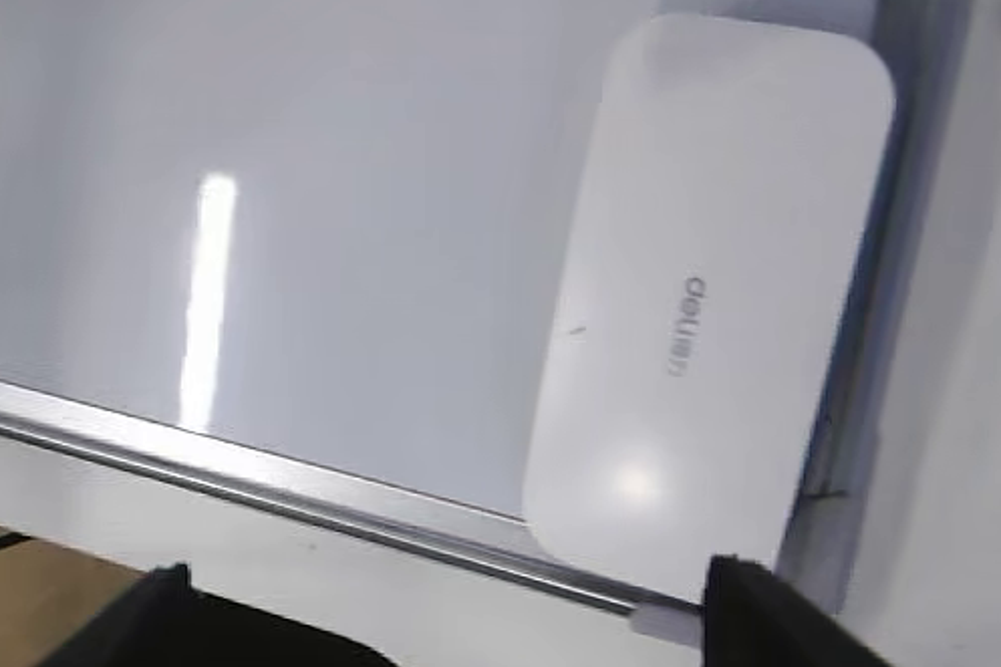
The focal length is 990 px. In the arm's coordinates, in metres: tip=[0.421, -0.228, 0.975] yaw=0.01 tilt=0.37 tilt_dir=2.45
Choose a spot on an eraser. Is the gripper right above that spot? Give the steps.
Eraser: at (701, 313)
Going straight down, the gripper lands at: (581, 428)
Error right in the image ~ 0.026 m
Error up in the image ~ 0.028 m
Image right, in the arm's axes = (cos(yaw), sin(yaw)) = (cos(0.01), sin(0.01)) = (1.000, 0.010)
Image up, in the arm's axes = (-sin(yaw), cos(yaw)) = (-0.010, 1.000)
Move = error right * image right + error up * image up = 0.026 * (1.000, 0.010) + 0.028 * (-0.010, 1.000) = (0.026, 0.028) m
New position = tip + move = (0.421, -0.228) + (0.026, 0.028) = (0.447, -0.200) m
Length of the move = sqrt(0.026**2 + 0.028**2) = 0.038 m
Lined up (within 0.02 m)? 0.038 >= 0.02, so no
